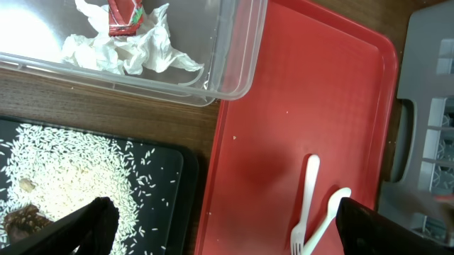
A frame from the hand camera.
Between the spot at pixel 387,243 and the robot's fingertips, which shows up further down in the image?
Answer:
the spot at pixel 387,243
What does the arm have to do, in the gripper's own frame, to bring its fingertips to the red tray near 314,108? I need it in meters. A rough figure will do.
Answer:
right: 0.13 / down: 0.05 / forward: 0.26
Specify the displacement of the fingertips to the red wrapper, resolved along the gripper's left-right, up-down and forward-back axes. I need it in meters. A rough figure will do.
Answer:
left: 0.09 / up: 0.08 / forward: 0.16
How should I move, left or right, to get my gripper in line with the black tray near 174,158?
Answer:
left
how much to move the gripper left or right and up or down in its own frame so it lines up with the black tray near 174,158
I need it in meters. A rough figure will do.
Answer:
left: 0.06 / down: 0.08
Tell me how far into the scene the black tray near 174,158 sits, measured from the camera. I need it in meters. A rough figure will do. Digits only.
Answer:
0.28
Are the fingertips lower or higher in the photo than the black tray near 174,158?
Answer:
lower
